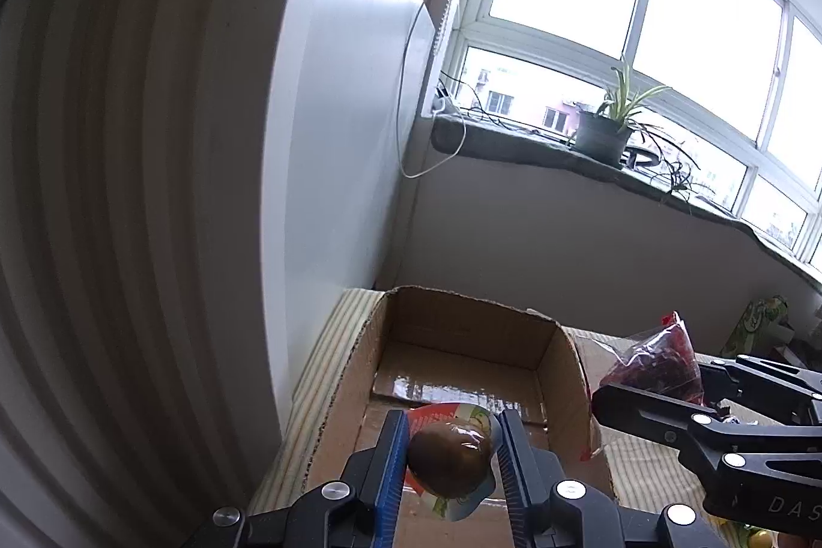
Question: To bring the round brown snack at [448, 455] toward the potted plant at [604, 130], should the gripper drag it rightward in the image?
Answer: yes

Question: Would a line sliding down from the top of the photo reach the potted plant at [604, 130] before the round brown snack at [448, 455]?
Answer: yes

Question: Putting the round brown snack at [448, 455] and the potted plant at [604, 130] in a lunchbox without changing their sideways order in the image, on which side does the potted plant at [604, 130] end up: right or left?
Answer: right

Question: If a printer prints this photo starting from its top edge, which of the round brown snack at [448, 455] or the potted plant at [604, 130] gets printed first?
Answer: the potted plant

